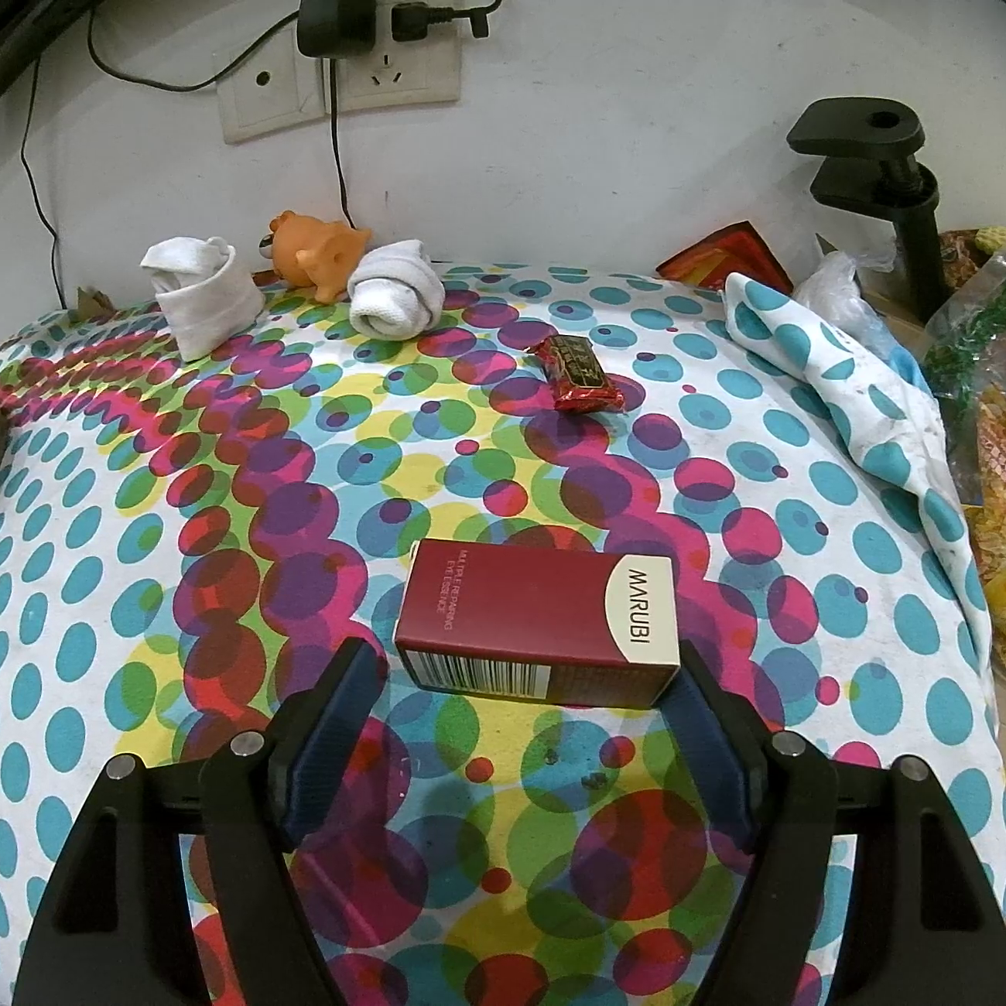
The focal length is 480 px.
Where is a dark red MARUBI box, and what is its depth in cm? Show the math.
Location: (520, 612)
Opposite edges: (399, 615), (677, 636)
Span in pixels = √((677 - 399)² + (636 - 615)²) = 279 px
True span ≈ 6.1 cm
Distance from the camera = focal length · true span / span in pixels = 480 · 6.1 / 279 = 10.5 cm
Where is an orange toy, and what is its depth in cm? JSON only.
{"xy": [315, 252], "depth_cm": 22.1}
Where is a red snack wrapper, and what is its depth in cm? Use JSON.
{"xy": [582, 376], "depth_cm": 17.0}
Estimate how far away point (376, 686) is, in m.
0.106
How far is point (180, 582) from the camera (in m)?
0.135
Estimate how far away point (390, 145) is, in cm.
22.2
